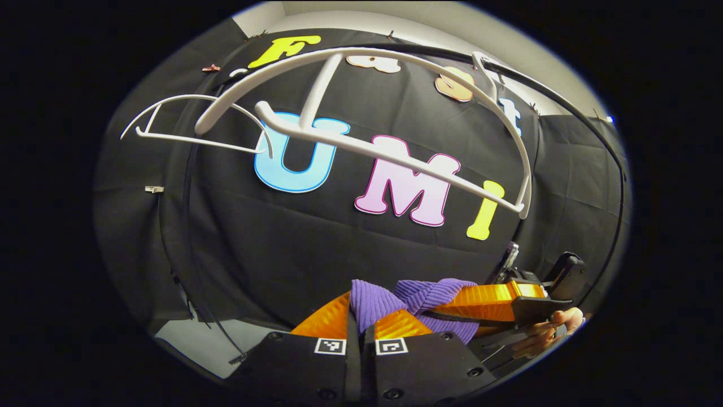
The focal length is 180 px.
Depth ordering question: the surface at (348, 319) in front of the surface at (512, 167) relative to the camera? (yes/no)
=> Yes
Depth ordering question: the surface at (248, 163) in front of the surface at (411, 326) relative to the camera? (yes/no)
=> No
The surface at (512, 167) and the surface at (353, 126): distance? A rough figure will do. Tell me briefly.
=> Straight line: 0.71 meters.
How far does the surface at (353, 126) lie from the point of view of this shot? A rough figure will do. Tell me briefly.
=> The camera is 0.57 meters from the surface at (353, 126).
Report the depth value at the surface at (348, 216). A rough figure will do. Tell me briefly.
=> Around 0.62 meters.
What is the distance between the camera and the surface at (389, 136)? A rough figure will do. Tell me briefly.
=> 0.58 meters from the camera.
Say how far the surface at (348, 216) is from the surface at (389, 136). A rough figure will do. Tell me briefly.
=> About 0.35 meters, straight-line.
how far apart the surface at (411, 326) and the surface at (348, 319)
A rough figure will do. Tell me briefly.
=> Close to 0.04 meters.
